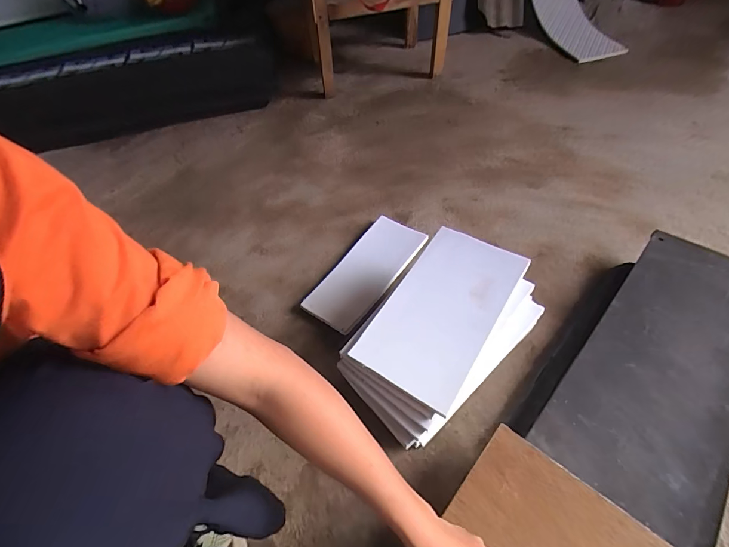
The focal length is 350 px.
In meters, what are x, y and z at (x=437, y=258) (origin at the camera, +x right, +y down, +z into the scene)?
(0.120, -0.025, 0.571)

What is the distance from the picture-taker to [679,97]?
1101 mm

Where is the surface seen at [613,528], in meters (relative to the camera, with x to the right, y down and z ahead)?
(0.284, 0.291, 0.396)

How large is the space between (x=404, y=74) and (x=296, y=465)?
1.218 metres

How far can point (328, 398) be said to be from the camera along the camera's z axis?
0.289 m

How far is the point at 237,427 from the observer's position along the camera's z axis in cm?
55.4

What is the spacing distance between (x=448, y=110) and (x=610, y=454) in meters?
0.977

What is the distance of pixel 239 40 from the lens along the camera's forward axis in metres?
1.105

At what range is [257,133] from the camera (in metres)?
1.078

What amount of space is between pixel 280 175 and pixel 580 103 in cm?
93.1

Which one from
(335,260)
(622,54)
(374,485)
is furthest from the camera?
(622,54)

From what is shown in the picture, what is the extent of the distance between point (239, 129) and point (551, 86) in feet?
3.314

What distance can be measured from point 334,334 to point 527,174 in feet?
2.095

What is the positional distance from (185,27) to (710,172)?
1.555 metres

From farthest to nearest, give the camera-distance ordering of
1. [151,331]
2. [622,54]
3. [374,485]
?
[622,54], [374,485], [151,331]

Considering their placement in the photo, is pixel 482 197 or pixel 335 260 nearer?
pixel 335 260

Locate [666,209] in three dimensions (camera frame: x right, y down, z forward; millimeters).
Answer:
(665, -141, 766)

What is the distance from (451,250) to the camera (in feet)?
1.876

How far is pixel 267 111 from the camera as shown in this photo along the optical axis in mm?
1130

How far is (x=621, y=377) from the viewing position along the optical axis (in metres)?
0.508

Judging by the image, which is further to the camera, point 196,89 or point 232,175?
point 196,89

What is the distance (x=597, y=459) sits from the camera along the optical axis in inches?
17.67

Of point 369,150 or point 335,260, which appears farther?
point 369,150
